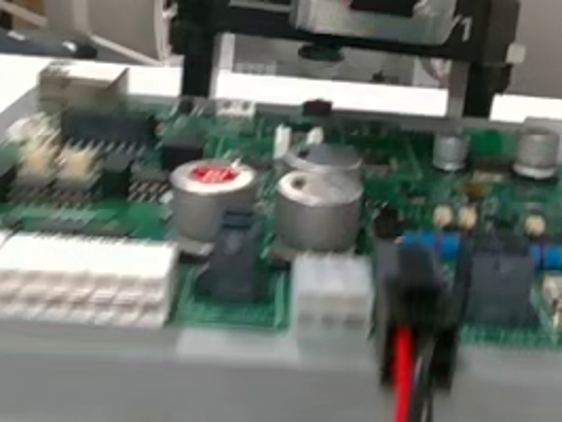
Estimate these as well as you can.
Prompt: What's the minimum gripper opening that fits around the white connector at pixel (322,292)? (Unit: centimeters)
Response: ~1.5 cm

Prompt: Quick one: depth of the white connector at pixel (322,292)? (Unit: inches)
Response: ~5.9 in

